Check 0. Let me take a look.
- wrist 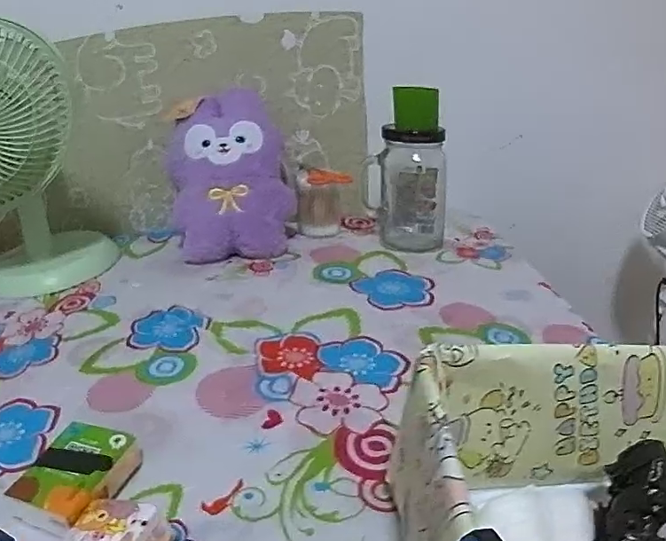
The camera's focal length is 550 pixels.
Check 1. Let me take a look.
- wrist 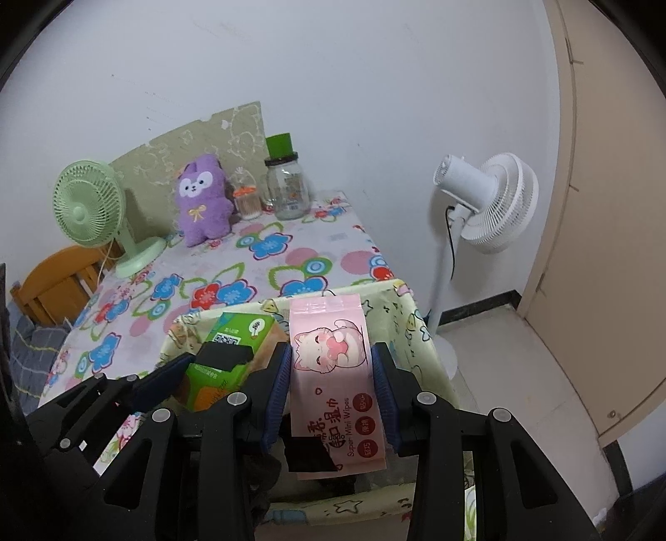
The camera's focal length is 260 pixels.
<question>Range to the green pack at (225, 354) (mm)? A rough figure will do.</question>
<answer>132 millimetres</answer>
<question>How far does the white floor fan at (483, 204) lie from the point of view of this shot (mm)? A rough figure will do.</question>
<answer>537 millimetres</answer>
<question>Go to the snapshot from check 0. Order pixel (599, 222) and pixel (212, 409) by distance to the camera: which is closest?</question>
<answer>Pixel (212, 409)</answer>
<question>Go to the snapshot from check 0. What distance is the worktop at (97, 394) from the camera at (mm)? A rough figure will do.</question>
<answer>374 millimetres</answer>
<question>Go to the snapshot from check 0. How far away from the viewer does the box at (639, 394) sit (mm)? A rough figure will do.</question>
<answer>257 millimetres</answer>
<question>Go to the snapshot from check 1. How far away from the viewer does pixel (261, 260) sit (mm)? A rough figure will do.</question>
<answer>434 millimetres</answer>
